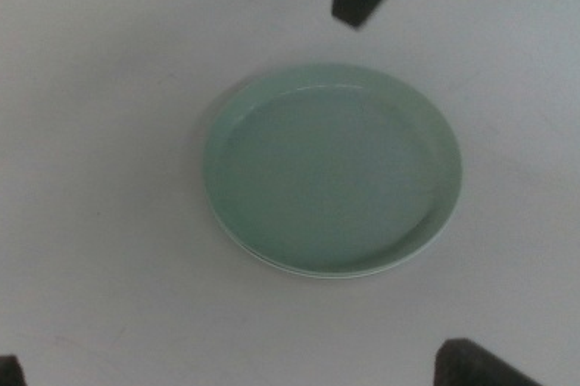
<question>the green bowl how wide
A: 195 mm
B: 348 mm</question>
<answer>A: 195 mm</answer>
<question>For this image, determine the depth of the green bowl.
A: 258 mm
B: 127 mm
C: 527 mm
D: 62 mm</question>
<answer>C: 527 mm</answer>
